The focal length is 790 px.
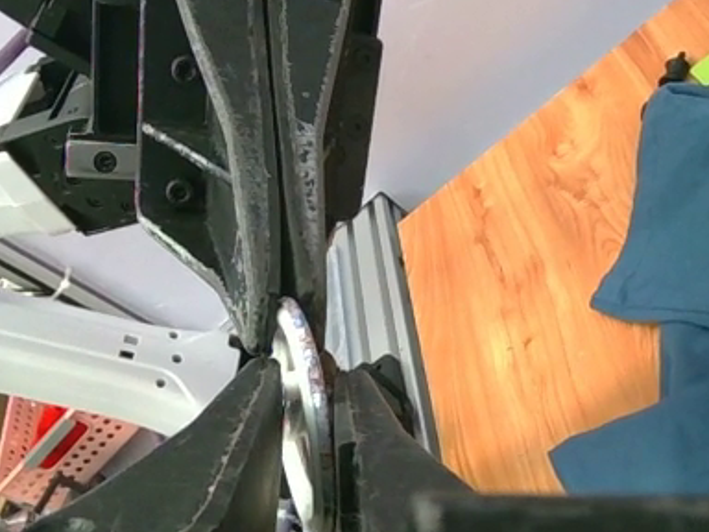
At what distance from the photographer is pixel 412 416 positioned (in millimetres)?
583

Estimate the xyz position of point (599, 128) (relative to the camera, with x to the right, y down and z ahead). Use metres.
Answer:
(0.185, -0.104, 0.605)

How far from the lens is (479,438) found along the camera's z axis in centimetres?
52.7

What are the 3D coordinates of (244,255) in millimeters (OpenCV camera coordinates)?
(-20, -2, 143)

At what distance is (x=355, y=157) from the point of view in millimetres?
213

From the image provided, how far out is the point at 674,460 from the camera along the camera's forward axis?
37.0 centimetres

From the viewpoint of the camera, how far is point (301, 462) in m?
0.130

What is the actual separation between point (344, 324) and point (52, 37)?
47.8 cm

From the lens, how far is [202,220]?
0.195 metres

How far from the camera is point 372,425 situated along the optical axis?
4.19 inches

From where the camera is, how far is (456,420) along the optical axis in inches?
21.75

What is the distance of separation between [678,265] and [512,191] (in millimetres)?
199

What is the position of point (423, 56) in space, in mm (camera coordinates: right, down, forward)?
(60, -182, 695)

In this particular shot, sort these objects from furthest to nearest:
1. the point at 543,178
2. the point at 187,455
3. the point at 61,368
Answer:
the point at 543,178
the point at 61,368
the point at 187,455

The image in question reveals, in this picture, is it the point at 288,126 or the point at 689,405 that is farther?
the point at 689,405

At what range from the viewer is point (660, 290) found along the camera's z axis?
46.9cm

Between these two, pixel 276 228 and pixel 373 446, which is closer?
pixel 373 446

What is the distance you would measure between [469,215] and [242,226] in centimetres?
54.0

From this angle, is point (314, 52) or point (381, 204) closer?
point (314, 52)

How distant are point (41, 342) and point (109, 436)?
449 mm

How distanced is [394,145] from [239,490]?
2.230 feet

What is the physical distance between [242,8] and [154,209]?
0.193ft

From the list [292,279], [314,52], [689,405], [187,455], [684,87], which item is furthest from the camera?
[684,87]
